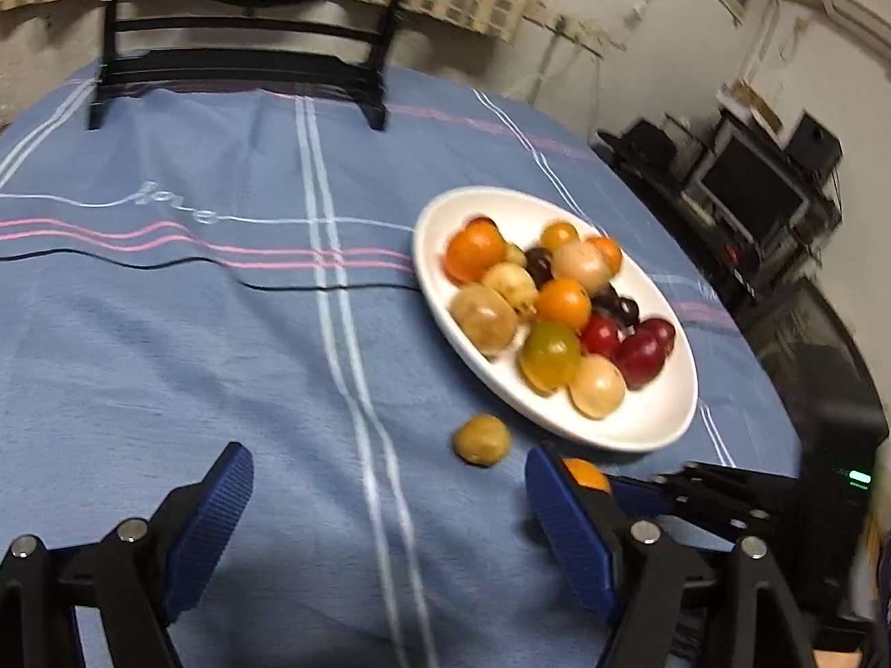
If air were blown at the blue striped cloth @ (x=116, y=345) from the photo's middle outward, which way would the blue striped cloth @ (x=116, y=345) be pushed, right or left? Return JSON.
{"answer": "left"}

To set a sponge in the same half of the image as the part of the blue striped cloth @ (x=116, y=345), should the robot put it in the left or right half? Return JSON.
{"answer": "left"}

